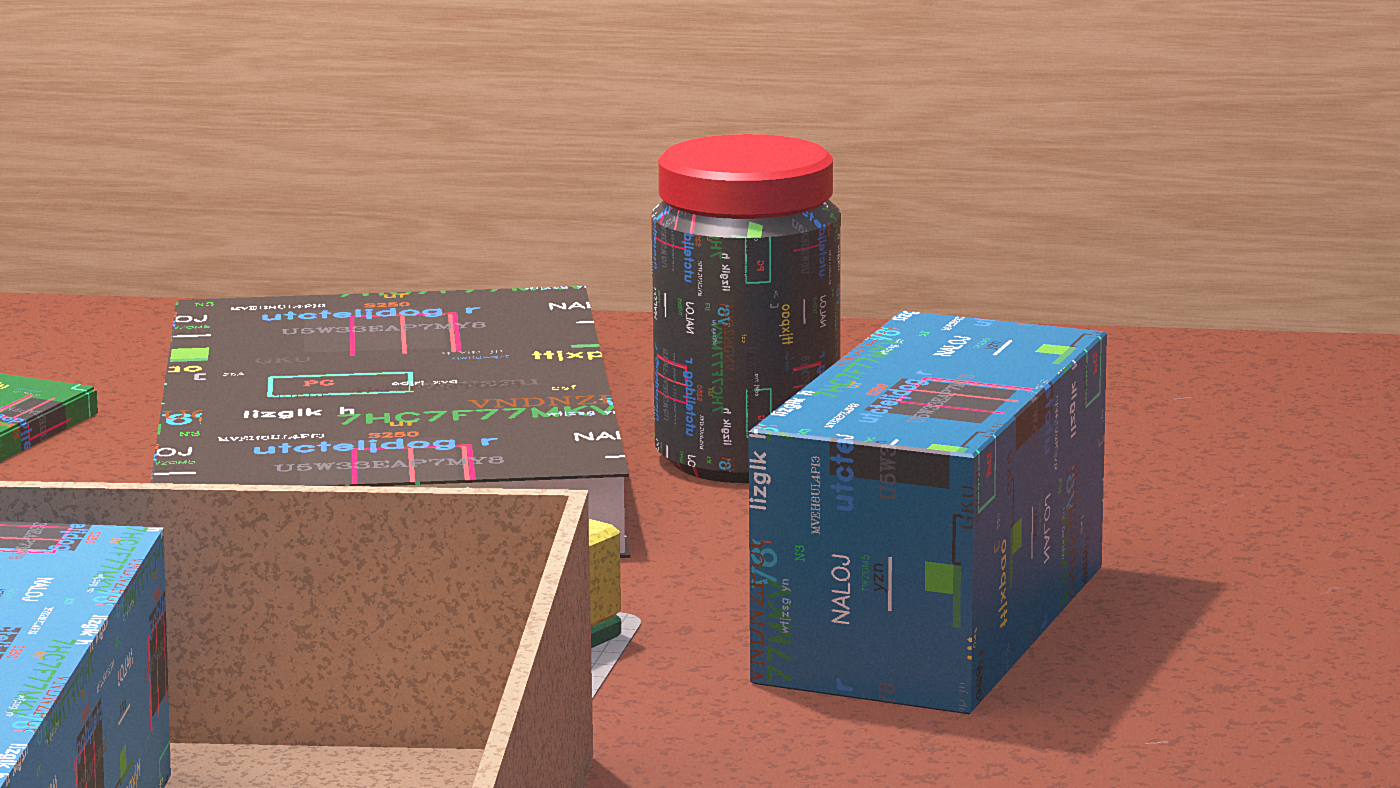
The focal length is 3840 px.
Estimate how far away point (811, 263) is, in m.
1.226
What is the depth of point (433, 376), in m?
1.270
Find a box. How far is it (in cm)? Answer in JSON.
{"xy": [926, 509], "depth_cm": 104.2}
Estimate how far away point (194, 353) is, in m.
1.298
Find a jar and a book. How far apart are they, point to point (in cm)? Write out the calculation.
Jar: at (739, 292), depth ~ 122.1 cm
Book: at (393, 394), depth ~ 125.1 cm
Difference across the image ~ 11.7 cm
Depth difference = 125.1 - 122.1 = 3.0 cm
Total distance = sqrt(difference across the image**2 + depth difference**2) = sqrt(11.7**2 + 3.0**2) = 12.1 cm
